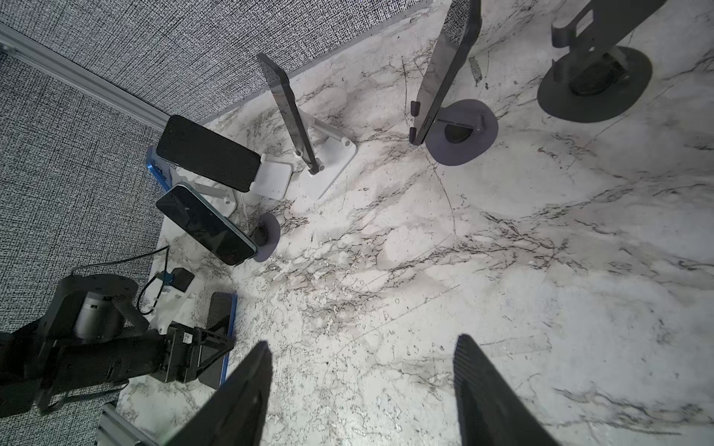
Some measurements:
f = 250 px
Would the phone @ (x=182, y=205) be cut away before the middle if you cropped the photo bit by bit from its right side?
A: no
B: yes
A
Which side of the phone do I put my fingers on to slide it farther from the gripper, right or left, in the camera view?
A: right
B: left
A
